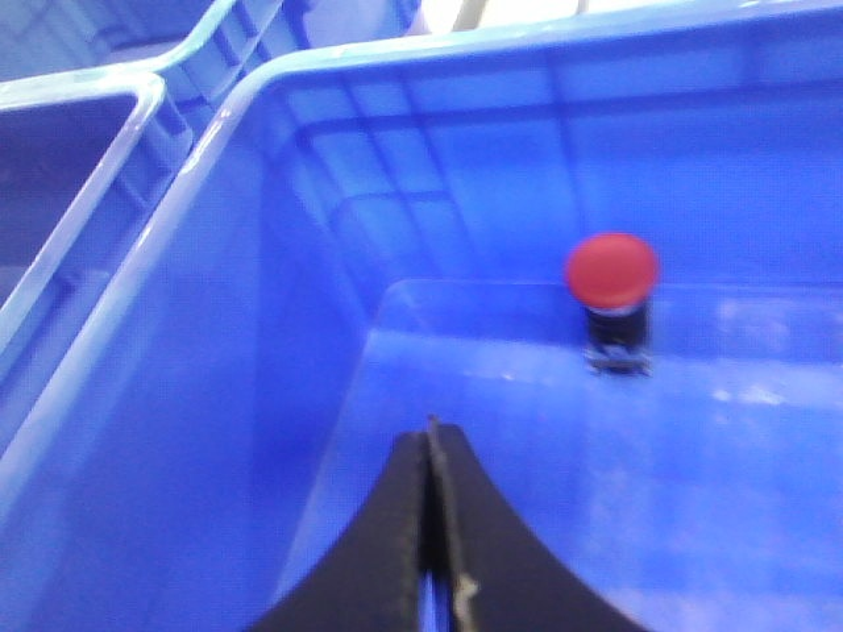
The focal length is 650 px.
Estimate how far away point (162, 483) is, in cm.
25.7
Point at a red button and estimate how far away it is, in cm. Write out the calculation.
Position in the image: (613, 269)
Endpoints: (565, 271), (657, 271)
Apparent span = 657 - 565 = 92 px
True span ≈ 3.8 cm
Distance from the camera = focal length · true span / apparent span = 650 · 3.8 / 92 = 26.8 cm
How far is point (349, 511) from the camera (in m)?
0.340
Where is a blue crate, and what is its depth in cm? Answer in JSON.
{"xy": [340, 277], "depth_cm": 37.2}
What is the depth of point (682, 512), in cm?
29.1
